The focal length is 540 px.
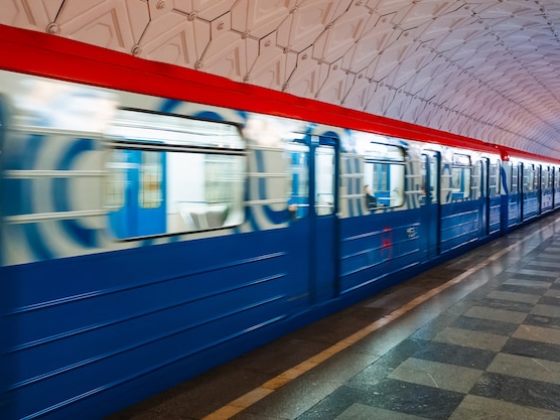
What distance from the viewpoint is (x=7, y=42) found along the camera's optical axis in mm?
2968

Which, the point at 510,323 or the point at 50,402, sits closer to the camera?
the point at 50,402

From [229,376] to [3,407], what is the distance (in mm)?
1893

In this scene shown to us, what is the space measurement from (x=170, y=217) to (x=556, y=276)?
708cm

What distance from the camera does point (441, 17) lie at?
336 inches

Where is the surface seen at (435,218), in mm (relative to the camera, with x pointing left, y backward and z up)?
(-2693, -9385, -140)

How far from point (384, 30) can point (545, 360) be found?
511 centimetres

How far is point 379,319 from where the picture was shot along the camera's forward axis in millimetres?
6148

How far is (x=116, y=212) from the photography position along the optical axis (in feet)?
12.0

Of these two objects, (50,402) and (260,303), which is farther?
(260,303)

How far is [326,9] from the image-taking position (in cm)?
662

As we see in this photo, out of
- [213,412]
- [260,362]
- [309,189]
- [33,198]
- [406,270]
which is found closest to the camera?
[33,198]

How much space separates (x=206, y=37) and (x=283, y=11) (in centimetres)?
118

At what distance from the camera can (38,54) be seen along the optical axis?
3.11 meters

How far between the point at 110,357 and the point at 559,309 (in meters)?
5.47

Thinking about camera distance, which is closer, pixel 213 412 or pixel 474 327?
pixel 213 412

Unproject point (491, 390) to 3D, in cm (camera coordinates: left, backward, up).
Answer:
(-160, -411, -137)

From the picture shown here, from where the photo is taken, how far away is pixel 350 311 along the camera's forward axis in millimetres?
6518

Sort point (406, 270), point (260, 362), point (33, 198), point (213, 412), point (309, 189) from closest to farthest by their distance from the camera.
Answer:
point (33, 198)
point (213, 412)
point (260, 362)
point (309, 189)
point (406, 270)

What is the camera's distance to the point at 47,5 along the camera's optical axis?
3701 mm

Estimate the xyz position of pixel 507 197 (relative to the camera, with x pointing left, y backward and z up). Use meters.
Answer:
(-6.11, -14.56, 0.32)

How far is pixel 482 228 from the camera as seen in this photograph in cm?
1251

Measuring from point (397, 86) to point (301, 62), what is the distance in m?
3.50
